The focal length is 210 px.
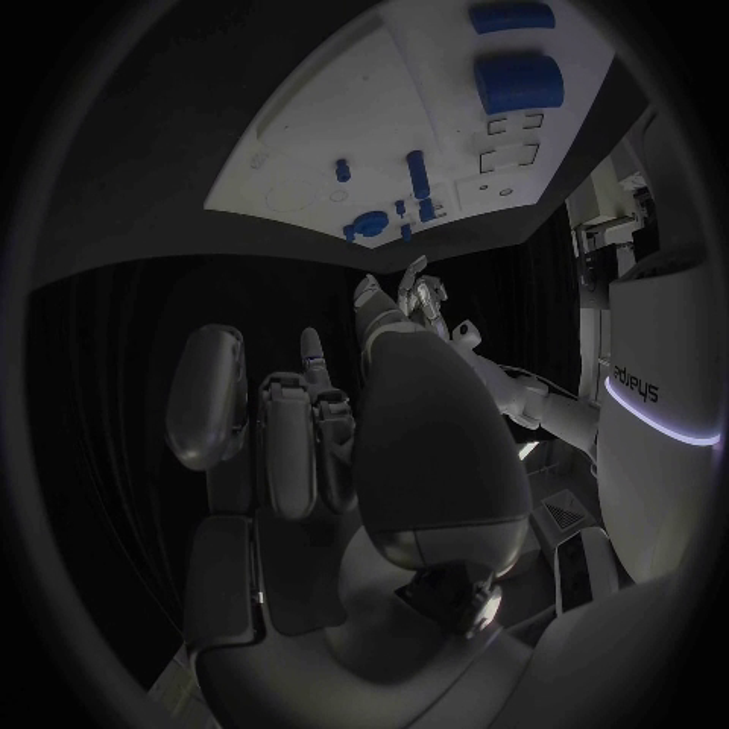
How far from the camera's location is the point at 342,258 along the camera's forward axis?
52.8 centimetres

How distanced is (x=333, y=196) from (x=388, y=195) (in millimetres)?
80

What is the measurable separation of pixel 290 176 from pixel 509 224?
0.512 m

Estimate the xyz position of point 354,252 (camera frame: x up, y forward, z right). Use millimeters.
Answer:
(230, 500, -13)

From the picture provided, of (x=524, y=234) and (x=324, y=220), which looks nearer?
(x=324, y=220)

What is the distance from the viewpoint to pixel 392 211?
30.7 centimetres

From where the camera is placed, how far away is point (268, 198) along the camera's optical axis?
0.642 ft

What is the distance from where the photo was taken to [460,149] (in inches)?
6.32

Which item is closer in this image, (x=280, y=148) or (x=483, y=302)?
(x=280, y=148)

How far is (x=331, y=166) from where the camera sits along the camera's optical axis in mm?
158

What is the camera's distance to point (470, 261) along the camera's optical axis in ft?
3.710

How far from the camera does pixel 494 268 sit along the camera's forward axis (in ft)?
3.955

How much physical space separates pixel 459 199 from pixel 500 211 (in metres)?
0.153

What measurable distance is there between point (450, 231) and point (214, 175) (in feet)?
1.616

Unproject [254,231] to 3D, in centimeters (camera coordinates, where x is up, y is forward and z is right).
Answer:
(16.4, 26.6, -16.4)

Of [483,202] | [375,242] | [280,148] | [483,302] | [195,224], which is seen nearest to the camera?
[280,148]

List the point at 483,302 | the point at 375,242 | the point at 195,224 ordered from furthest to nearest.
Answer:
the point at 483,302 → the point at 375,242 → the point at 195,224

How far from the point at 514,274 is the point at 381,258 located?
3.720ft

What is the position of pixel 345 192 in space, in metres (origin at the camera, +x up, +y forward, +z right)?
(0.178, 0.228, -0.019)

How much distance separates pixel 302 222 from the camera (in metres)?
0.279

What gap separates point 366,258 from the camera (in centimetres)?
57.6

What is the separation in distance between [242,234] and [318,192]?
0.451 feet

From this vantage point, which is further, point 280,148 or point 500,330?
point 500,330
